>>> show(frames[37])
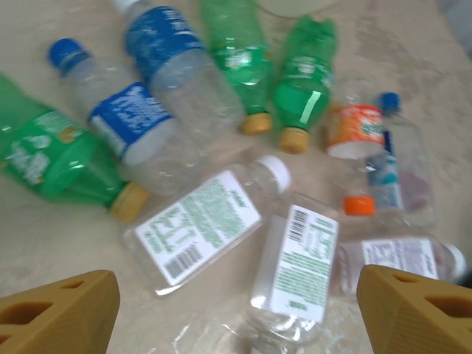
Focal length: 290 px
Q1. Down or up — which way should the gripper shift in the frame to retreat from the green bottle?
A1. down

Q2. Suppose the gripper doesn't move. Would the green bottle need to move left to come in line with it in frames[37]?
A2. yes

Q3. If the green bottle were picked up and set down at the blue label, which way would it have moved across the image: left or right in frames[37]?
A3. left

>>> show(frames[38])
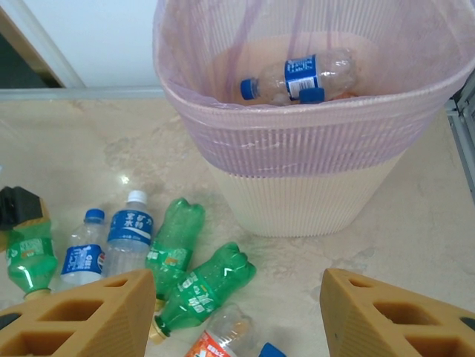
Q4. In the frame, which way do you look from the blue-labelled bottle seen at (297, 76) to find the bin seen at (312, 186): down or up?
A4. down

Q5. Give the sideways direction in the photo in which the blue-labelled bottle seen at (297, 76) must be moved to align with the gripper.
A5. left

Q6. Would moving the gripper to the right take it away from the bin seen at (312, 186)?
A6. no

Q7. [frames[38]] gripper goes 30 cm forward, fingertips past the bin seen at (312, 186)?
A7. yes

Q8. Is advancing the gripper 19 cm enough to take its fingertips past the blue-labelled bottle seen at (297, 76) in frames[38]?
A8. no

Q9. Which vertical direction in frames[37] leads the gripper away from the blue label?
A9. down

